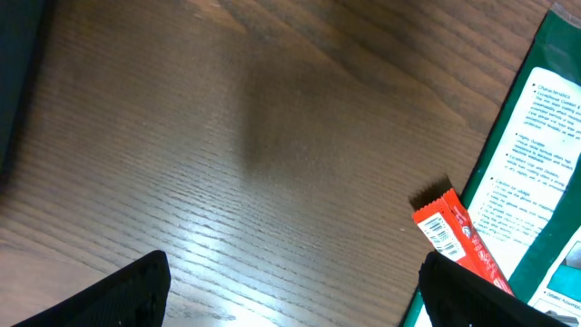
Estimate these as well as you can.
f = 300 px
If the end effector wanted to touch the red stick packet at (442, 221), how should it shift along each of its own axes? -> right by 3.8 inches, down by 1.8 inches, forward by 3.3 inches
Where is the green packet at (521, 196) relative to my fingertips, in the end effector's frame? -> right by 6.0 inches, down by 1.3 inches, forward by 3.8 inches
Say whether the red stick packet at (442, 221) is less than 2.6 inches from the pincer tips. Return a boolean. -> false
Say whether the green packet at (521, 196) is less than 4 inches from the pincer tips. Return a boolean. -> false
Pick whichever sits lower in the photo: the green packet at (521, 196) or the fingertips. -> the fingertips
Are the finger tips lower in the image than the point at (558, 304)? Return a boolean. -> false
